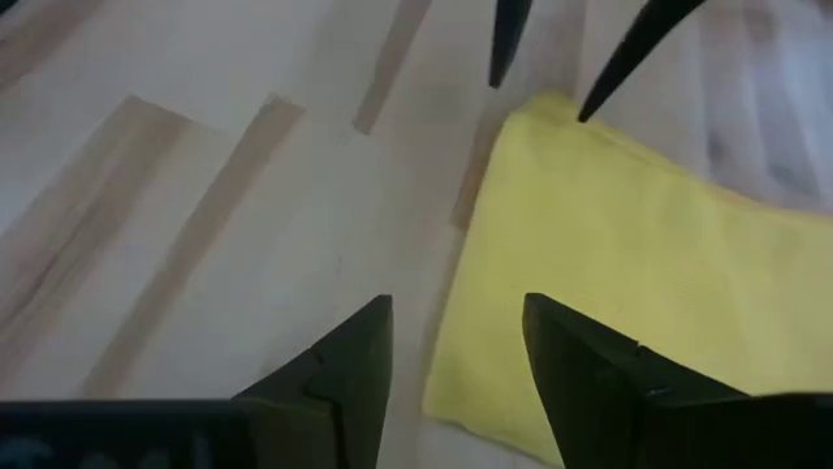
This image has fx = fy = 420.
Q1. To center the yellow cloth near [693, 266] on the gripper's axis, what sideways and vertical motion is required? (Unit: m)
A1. Go 0.122 meters to the right and 0.027 meters down.

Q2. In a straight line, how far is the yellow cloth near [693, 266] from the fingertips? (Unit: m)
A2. 0.151 meters from the fingertips.

